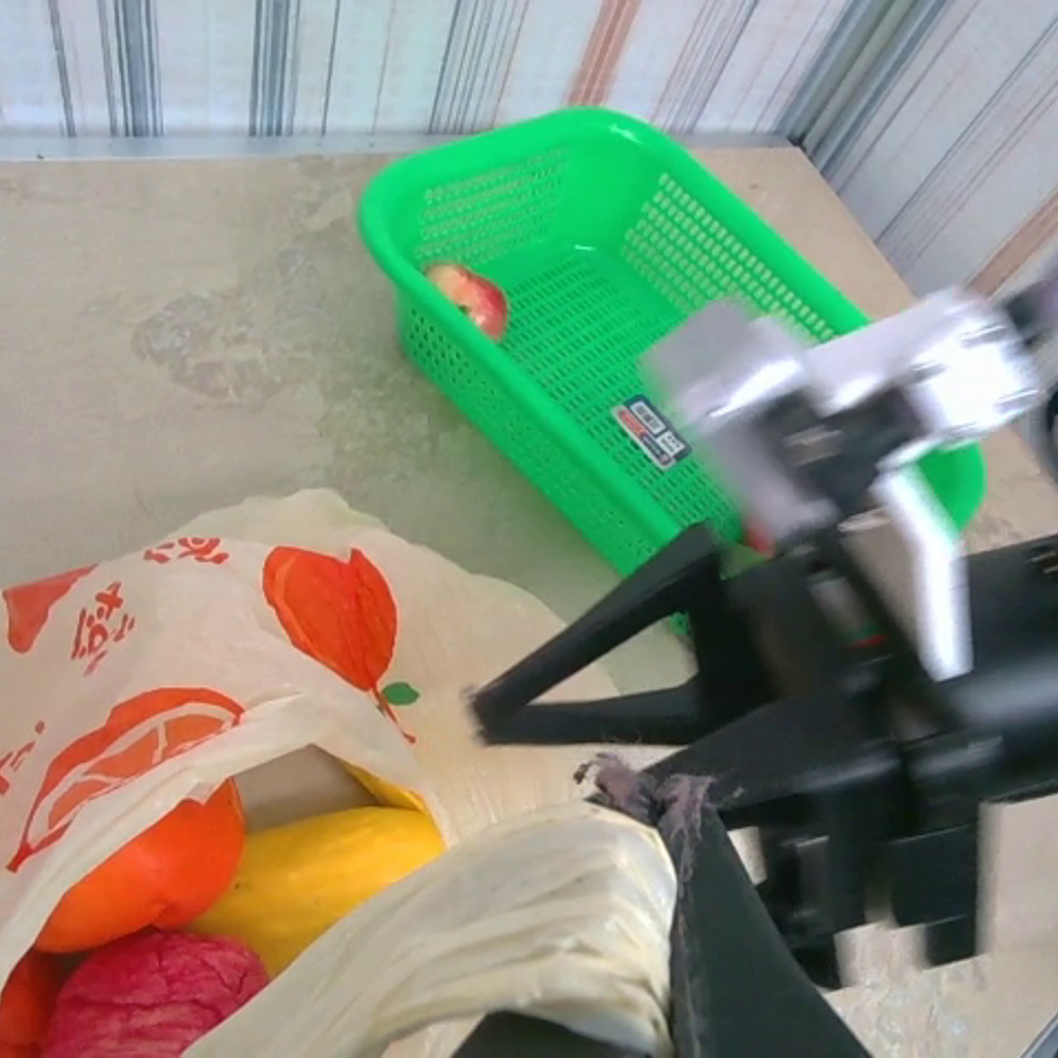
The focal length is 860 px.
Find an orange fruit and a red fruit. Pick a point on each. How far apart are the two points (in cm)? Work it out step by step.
Orange fruit: at (175, 869), depth ≈ 27.0 cm
Red fruit: at (483, 292), depth ≈ 51.5 cm
Gap across the image ≈ 25.4 cm
Depth gap = 51.5 - 27.0 = 24.5 cm
Straight-line distance = sqrt(gap across the image^2 + depth gap^2) = sqrt(25.4^2 + 24.5^2) = 35.3 cm
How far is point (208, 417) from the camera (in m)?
0.461
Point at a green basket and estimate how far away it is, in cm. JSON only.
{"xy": [605, 232], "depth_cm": 64.8}
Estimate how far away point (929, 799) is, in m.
0.154
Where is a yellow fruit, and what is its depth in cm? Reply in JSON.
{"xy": [307, 871], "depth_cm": 32.4}
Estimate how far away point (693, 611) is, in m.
0.222
